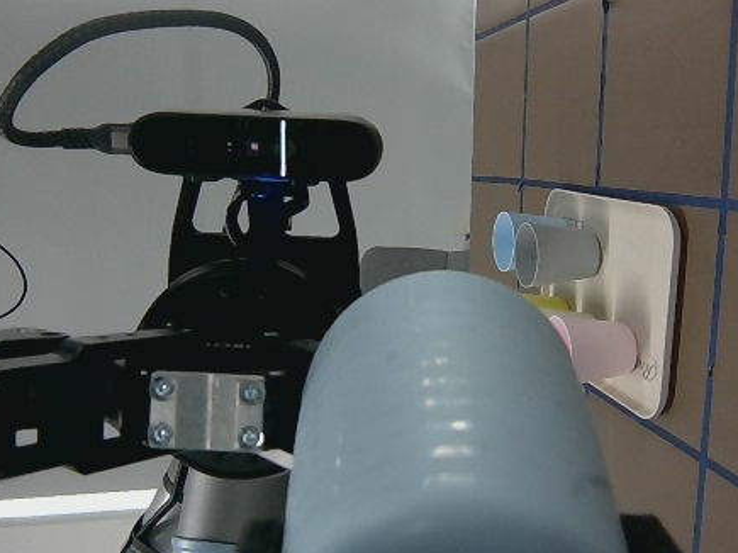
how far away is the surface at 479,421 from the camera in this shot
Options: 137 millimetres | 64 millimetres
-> 137 millimetres
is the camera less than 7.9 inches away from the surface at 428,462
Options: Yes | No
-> Yes
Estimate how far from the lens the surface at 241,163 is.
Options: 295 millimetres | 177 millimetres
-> 295 millimetres
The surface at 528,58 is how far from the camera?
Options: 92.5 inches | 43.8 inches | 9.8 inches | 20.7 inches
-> 43.8 inches
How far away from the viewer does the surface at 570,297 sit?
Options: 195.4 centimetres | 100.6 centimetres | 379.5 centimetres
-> 100.6 centimetres
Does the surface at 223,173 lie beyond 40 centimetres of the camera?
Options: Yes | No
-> No
